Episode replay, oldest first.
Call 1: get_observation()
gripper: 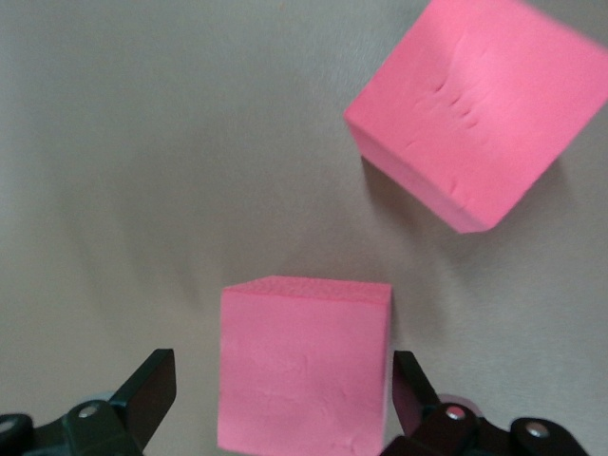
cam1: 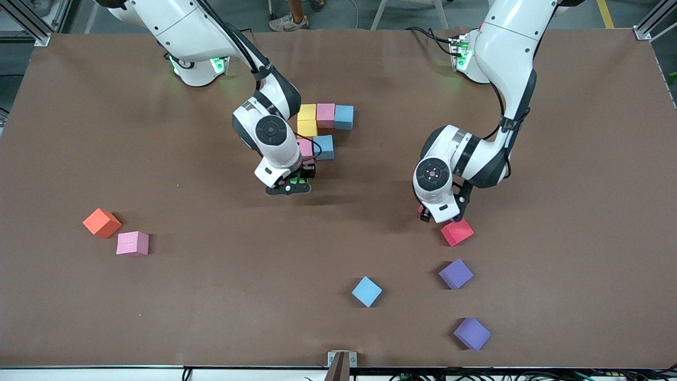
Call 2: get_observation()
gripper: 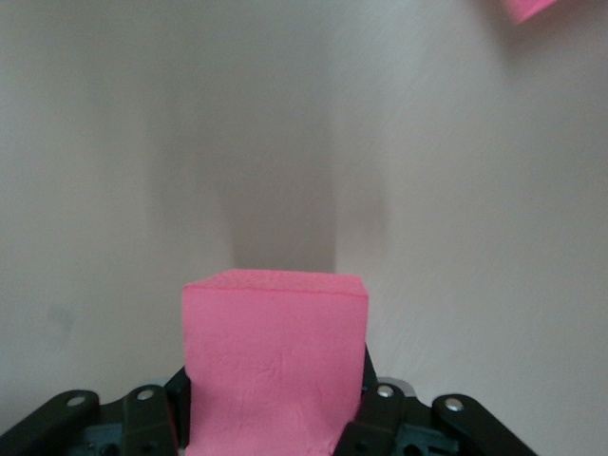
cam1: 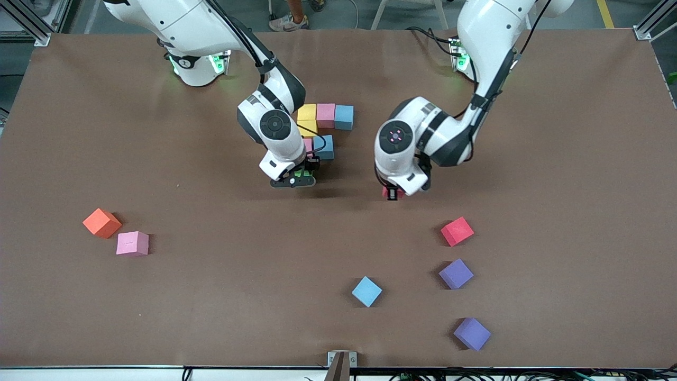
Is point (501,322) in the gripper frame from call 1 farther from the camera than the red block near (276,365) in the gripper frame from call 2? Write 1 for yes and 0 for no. 1
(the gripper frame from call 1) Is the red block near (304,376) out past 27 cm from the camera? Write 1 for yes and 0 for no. 0
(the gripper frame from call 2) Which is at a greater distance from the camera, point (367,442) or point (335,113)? point (335,113)
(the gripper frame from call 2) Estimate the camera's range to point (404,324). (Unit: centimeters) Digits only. 22.7
